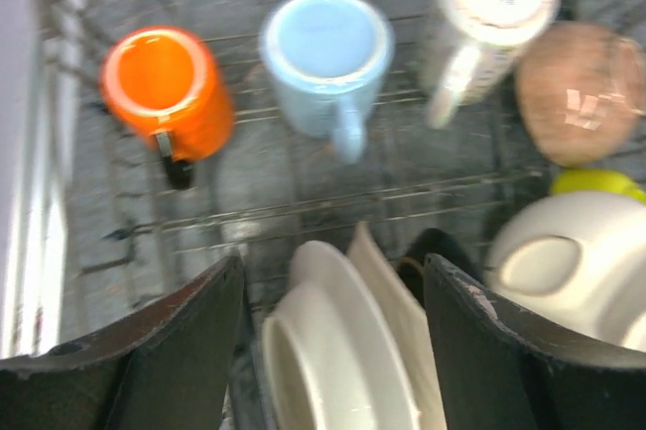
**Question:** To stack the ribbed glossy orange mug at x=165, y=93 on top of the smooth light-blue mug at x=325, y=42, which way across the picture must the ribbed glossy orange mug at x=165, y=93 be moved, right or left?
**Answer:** Right

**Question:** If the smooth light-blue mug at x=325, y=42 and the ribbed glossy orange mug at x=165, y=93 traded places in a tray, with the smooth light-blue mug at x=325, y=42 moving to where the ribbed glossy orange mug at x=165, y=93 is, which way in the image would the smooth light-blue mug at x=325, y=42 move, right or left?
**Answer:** Left

